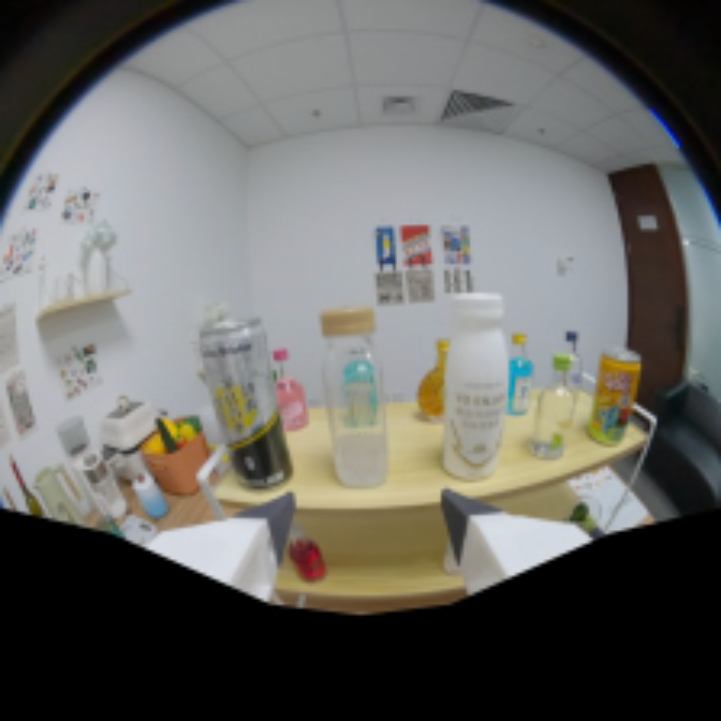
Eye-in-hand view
What's the actual width across the jar near (352, 365)? (in mm)
39
Give me the range from the camera to the white bottle near (477, 365). (in mm)
185
